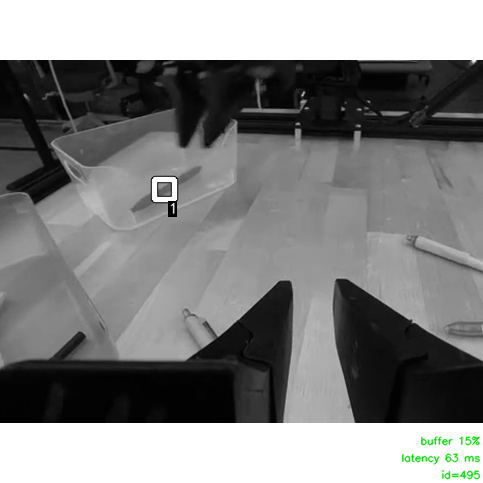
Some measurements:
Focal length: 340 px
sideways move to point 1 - left by 0.15 m
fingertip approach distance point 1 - 0.29 m
